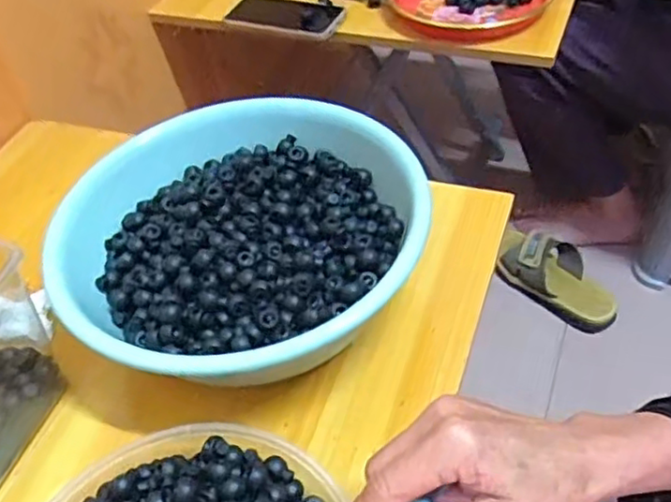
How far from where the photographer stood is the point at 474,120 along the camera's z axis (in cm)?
136.3

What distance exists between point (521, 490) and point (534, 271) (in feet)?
2.91

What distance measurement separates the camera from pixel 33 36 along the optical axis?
814 millimetres

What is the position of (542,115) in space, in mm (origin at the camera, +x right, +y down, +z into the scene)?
(374, -242, 1168)

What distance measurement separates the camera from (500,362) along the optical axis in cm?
107.7

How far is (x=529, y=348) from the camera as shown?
3.545 ft

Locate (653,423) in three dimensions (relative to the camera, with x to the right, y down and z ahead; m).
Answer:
(0.161, 0.088, 0.318)

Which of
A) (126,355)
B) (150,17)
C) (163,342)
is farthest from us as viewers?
(150,17)

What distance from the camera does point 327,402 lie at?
48.9cm

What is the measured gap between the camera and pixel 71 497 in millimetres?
427

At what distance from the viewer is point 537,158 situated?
1258 mm

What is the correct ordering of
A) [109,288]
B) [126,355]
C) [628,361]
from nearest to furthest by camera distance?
[126,355] → [109,288] → [628,361]

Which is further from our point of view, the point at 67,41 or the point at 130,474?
the point at 67,41

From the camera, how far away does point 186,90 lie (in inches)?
41.11

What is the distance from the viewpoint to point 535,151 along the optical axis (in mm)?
1243

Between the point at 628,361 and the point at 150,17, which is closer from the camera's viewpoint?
the point at 150,17

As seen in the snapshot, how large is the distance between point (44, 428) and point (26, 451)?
0.81 inches

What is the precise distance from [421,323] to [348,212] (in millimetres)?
113

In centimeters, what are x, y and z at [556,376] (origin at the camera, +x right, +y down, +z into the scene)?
(37.1, 21.1, 106.2)

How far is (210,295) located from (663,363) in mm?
859

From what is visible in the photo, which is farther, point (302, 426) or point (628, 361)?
point (628, 361)

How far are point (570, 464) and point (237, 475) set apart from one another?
226 mm

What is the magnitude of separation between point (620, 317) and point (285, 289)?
81.8 centimetres
